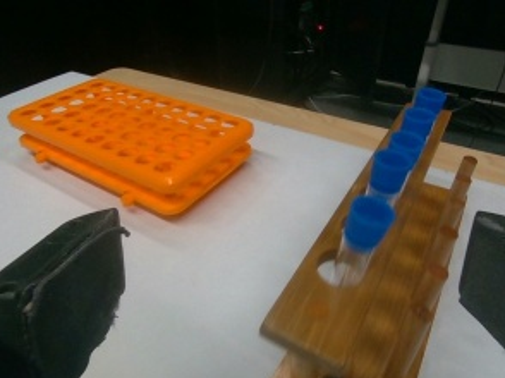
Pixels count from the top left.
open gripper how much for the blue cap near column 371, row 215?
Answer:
~1.4 cm
